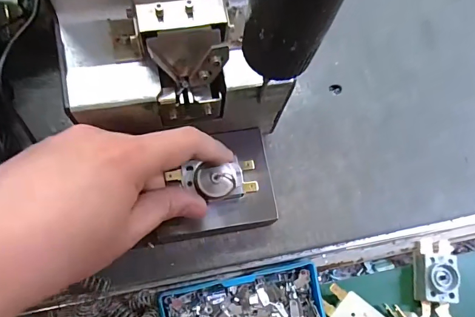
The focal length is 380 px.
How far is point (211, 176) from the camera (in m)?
0.234
